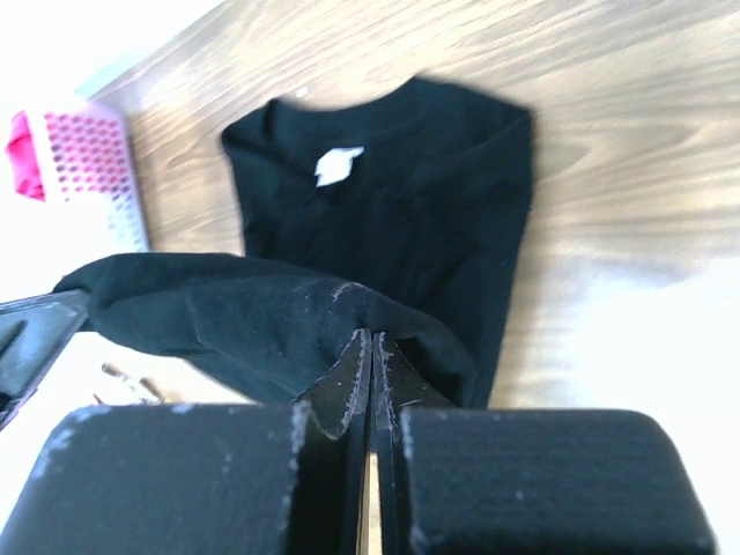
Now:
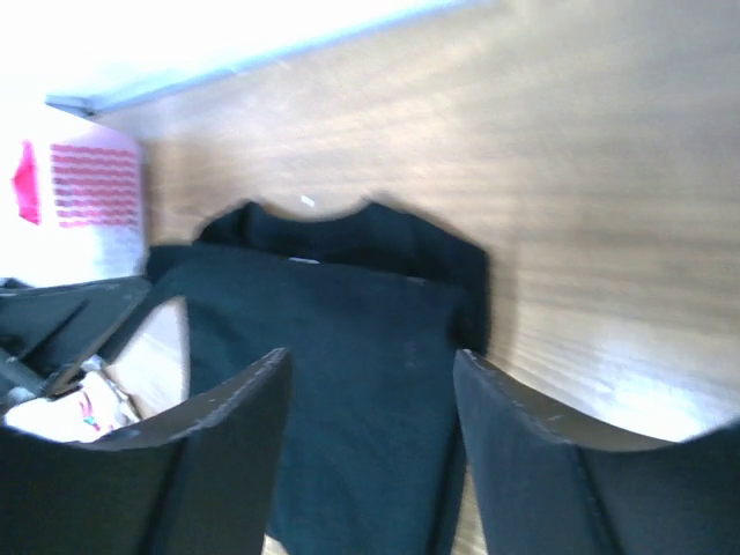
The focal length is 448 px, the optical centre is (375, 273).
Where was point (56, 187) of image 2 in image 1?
[55, 155]
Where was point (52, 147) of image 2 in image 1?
[48, 116]
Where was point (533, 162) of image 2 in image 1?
out of view
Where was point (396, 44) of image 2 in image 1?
out of view
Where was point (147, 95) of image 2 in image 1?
[126, 71]
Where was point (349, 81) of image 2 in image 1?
out of view
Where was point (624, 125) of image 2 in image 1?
out of view
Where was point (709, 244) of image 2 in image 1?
out of view
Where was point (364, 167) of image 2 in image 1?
[349, 39]
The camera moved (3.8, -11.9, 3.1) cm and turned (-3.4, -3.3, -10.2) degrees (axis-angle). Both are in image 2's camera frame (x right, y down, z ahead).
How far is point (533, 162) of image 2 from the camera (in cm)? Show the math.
In image 1: out of view, so can't triangulate
Depth ~ 20.2 cm
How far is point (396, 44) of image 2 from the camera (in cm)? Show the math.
In image 1: out of view, so can't triangulate
Depth ~ 24.7 cm
